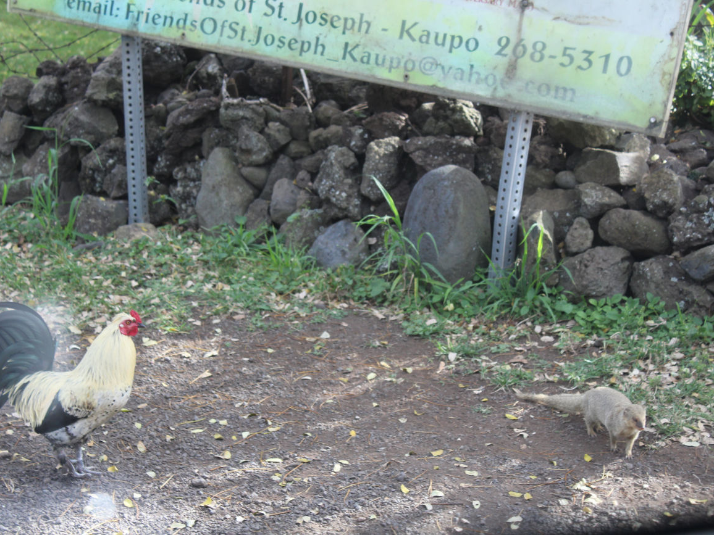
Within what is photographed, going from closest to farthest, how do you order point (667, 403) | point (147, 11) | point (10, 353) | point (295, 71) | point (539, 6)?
point (10, 353) < point (667, 403) < point (539, 6) < point (147, 11) < point (295, 71)

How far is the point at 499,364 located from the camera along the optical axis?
4.43m

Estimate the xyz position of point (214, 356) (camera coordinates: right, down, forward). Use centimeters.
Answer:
(-97, 61, 453)

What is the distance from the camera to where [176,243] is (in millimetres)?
5978

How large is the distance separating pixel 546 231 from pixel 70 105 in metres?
4.84

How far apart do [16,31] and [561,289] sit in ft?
35.6

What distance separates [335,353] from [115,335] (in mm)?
1817

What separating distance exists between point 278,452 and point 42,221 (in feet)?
12.5

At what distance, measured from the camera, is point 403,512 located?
3.14 metres

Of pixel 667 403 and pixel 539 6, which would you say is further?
pixel 539 6

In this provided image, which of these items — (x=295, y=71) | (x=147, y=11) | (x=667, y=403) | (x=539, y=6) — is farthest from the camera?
(x=295, y=71)

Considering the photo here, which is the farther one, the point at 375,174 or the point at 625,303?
the point at 375,174

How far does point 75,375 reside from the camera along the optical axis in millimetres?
3122

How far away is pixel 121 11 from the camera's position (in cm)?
553

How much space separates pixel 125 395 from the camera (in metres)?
3.16

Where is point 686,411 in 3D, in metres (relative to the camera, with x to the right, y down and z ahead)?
(1.85, 0.81, 3.82)

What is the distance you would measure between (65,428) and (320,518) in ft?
4.18

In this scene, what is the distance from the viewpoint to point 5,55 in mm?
10517

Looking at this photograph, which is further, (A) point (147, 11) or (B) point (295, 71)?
(B) point (295, 71)

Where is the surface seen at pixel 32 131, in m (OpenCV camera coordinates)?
(-3.40, -1.42, 6.92)

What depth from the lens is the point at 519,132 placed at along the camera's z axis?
16.1ft

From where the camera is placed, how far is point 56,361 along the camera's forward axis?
4304 mm

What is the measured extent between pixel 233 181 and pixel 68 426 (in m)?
3.47
